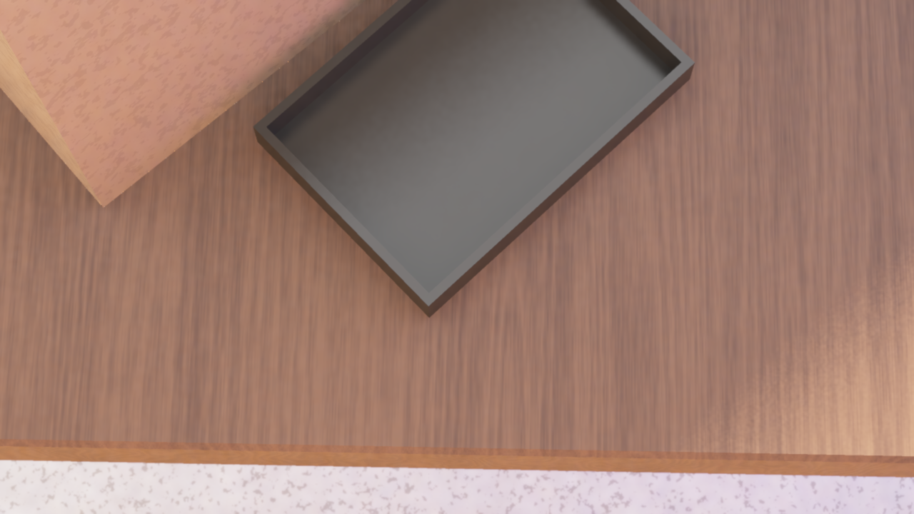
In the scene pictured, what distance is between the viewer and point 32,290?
25.59 inches

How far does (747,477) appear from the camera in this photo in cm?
132.9

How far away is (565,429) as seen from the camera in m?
0.636

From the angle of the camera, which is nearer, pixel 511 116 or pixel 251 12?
pixel 251 12

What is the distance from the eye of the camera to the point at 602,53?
66.9 cm

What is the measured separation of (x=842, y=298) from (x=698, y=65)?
9.3 centimetres

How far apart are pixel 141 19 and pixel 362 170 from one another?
4.56 inches

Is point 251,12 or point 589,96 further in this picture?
point 589,96

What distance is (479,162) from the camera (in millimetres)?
659

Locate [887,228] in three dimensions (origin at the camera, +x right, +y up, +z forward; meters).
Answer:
(0.143, 0.010, 0.655)

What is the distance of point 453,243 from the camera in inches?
25.62

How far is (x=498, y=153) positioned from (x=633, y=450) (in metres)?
0.109

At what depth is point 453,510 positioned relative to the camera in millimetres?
1323

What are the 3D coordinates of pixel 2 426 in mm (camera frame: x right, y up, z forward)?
(-147, -55, 637)

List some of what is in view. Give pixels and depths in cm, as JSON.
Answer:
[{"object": "tray", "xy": [467, 125], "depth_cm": 66.2}]

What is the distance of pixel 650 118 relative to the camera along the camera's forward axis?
666 millimetres

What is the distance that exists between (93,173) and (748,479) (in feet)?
2.578
